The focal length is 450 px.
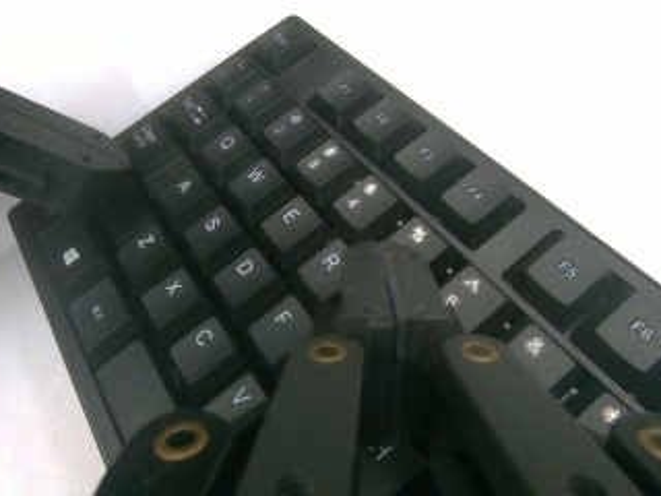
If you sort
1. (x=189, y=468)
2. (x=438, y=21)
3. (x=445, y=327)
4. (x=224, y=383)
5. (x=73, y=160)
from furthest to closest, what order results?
(x=438, y=21) → (x=73, y=160) → (x=224, y=383) → (x=445, y=327) → (x=189, y=468)

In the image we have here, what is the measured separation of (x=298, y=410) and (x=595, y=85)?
6.21 inches

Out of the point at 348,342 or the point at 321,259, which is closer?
the point at 348,342

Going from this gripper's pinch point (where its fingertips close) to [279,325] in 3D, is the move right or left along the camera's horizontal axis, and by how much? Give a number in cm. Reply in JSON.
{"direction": "left", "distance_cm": 2.3}

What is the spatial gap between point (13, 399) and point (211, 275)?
7.7 centimetres

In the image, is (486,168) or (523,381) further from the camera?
(486,168)

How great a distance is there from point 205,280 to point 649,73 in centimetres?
16.3

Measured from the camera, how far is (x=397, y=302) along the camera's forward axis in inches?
3.05

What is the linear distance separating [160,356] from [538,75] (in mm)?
157

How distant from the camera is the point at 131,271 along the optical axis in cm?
13.0

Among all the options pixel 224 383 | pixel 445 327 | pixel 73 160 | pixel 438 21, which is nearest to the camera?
pixel 445 327

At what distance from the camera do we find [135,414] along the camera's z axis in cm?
11.1

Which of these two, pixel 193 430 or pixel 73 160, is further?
pixel 73 160

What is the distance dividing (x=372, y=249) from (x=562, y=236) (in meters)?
0.05

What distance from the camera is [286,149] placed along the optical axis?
137 mm

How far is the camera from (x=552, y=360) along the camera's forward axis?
94 mm

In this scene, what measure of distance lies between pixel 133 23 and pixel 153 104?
6.5 centimetres

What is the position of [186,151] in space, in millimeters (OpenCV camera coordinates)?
(-48, -32, 151)

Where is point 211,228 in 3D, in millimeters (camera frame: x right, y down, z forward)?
(-34, -6, 130)

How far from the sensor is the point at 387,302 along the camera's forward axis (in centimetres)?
7.8

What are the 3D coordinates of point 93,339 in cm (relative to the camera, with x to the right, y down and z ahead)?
(-6.4, 2.5, 12.3)

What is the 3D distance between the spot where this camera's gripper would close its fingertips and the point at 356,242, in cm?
1.1

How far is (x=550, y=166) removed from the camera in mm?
143

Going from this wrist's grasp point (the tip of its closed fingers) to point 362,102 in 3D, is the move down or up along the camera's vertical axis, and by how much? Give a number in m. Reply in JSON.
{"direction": "up", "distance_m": 0.053}

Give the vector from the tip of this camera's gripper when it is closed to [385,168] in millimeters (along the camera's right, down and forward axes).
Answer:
(5, -29, 17)

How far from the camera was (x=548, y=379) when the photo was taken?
0.304 feet

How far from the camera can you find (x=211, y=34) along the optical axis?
0.684ft
